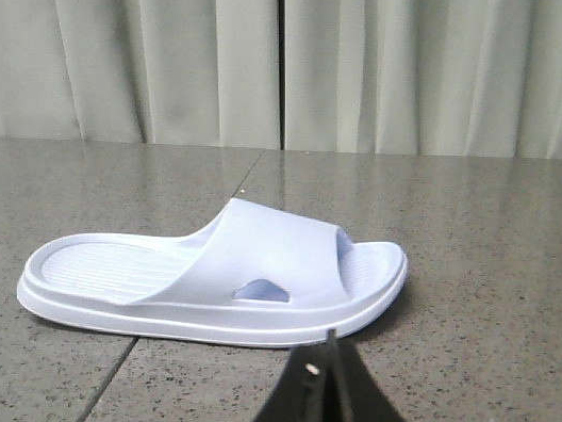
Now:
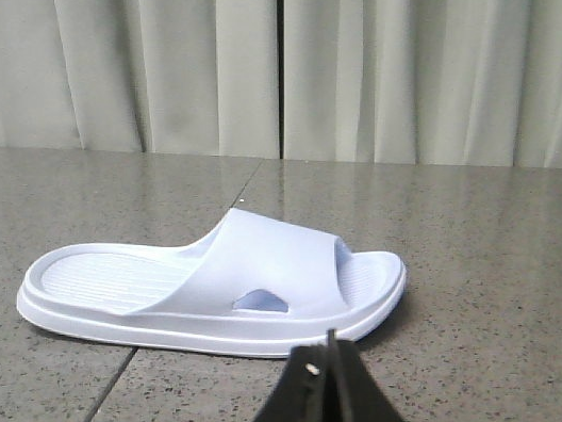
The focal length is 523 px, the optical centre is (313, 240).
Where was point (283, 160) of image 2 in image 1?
[284, 151]
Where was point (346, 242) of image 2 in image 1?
[347, 232]
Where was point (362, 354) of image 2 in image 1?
[363, 345]
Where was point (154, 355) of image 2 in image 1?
[155, 345]
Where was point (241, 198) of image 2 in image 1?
[241, 189]
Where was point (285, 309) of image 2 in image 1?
[286, 299]
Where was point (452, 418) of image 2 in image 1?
[454, 407]
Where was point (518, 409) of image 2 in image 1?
[520, 399]
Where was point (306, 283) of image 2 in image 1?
[307, 273]
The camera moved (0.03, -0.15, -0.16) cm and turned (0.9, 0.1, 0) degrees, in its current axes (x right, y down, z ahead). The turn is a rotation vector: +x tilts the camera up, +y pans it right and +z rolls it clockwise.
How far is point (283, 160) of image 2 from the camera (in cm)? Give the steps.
Match in image 1: (284, 151)
Lens distortion: small
Corrected for the turn = (284, 151) rotated by (-0.9, -0.1, 0) degrees = (283, 159)
Shift in y = 159 - 160 = -1 px, too small to triangulate
Depth ≈ 74.0 cm
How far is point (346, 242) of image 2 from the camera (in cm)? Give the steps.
Match in image 1: (347, 232)
Lens distortion: small
Corrected for the turn = (347, 232) rotated by (-0.9, -0.1, 0) degrees = (346, 240)
Shift in y = 240 - 242 = -2 px, too small to triangulate
Depth ≈ 46.0 cm
